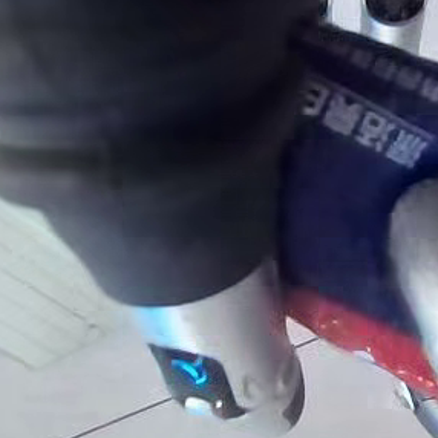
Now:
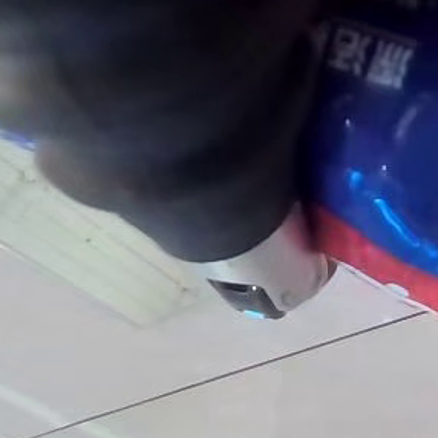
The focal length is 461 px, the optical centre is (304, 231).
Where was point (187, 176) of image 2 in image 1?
on the gripper
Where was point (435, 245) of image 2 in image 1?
moved
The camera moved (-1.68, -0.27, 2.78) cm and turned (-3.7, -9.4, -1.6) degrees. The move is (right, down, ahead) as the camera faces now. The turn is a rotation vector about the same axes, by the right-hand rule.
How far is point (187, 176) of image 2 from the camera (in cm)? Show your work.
In image 1: it moves with the camera, so can't triangulate
Depth ≈ 7.1 cm
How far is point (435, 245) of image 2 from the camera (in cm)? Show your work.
In image 1: it moved, so can't triangulate
Depth ≈ 7.7 cm
